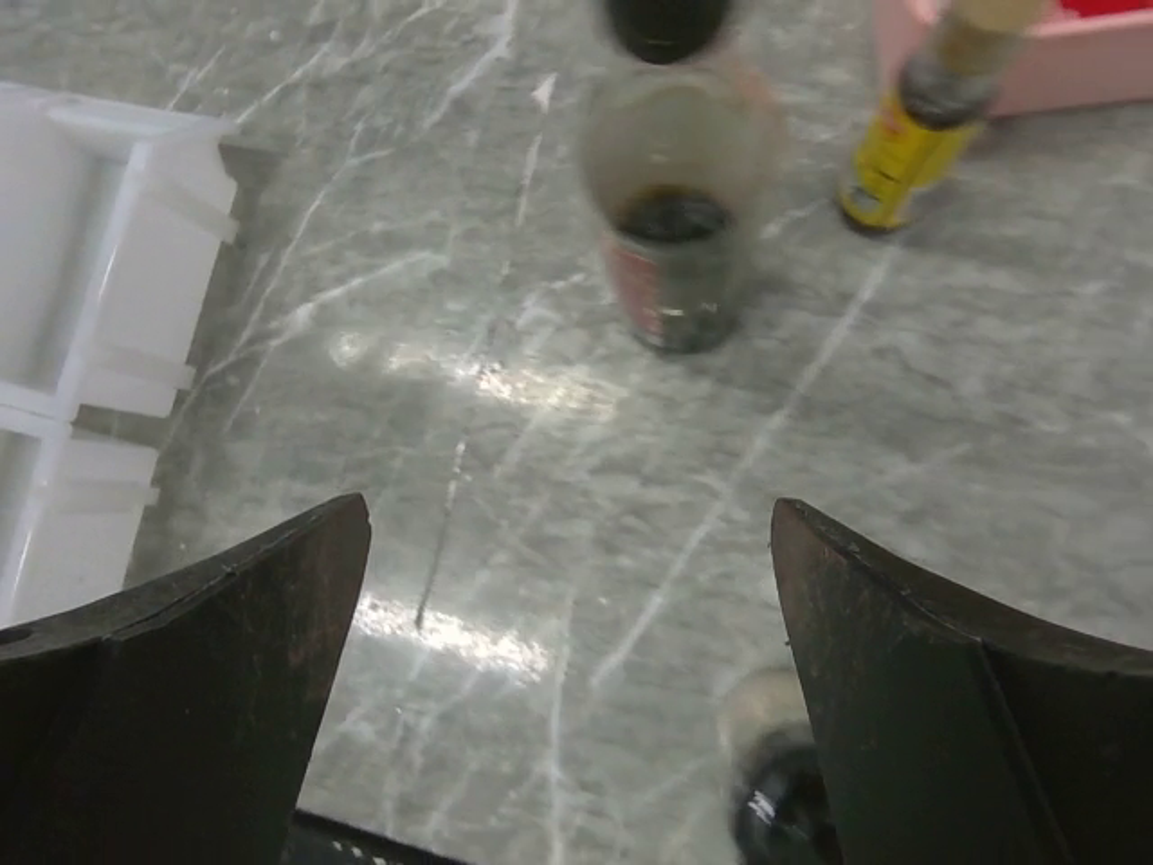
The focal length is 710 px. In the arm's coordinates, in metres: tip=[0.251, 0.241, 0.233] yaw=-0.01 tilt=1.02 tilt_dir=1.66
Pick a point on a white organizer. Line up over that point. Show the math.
White organizer: at (114, 328)
Where the gripper would land: (653, 522)
Gap right in the picture ≈ -0.261 m
Gap up in the picture ≈ 0.095 m
Picture right, in the arm's axes = (cos(yaw), sin(yaw)) = (cos(-0.01), sin(-0.01)) = (1.000, -0.010)
Picture up, in the arm's axes = (-sin(yaw), cos(yaw)) = (0.010, 1.000)
Move = gap right · picture right + gap up · picture up = -0.261 · (1.000, -0.010) + 0.095 · (0.010, 1.000) = (-0.260, 0.098) m
Target = tip + move = (0.251, 0.241) + (-0.260, 0.098) = (-0.009, 0.339) m
Distance to move = √((-0.260)² + 0.098²) = 0.278 m
Lined up before moving (within 0.02 m)? 0.278 ≥ 0.02, so no
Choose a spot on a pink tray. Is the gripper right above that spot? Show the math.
Pink tray: at (1078, 62)
Where the gripper would land: (653, 522)
Gap right in the picture ≈ 0.195 m
Gap up in the picture ≈ 0.201 m
Picture right, in the arm's axes = (cos(yaw), sin(yaw)) = (cos(-0.01), sin(-0.01)) = (1.000, -0.010)
Picture up, in the arm's axes = (-sin(yaw), cos(yaw)) = (0.010, 1.000)
Move = gap right · picture right + gap up · picture up = 0.195 · (1.000, -0.010) + 0.201 · (0.010, 1.000) = (0.197, 0.199) m
Target = tip + move = (0.251, 0.241) + (0.197, 0.199) = (0.448, 0.440) m
Distance to move = √(0.197² + 0.199²) = 0.280 m
Lined up (within 0.02 m)? 0.280 ≥ 0.02, so no
